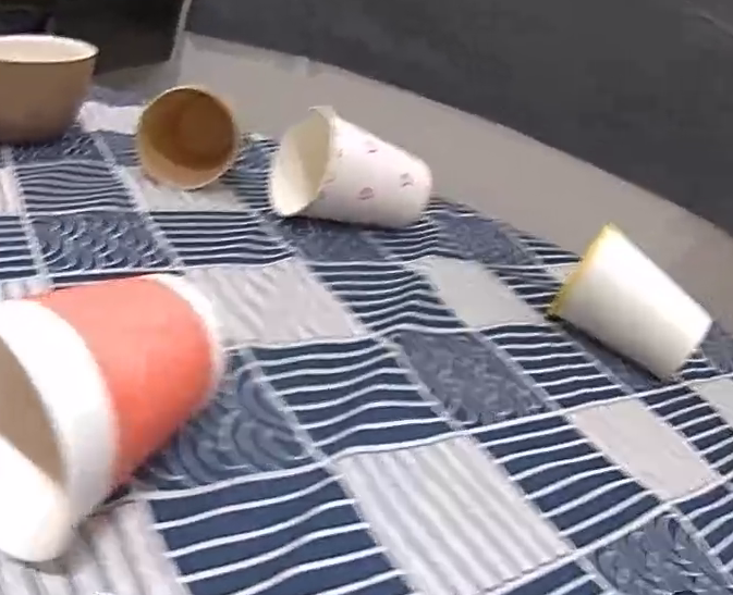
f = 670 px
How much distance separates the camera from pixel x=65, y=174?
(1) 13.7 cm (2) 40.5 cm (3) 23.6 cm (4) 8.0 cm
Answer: (2)
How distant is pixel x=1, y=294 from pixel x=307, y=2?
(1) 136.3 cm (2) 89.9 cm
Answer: (2)
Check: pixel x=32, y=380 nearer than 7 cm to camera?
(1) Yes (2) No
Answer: (2)
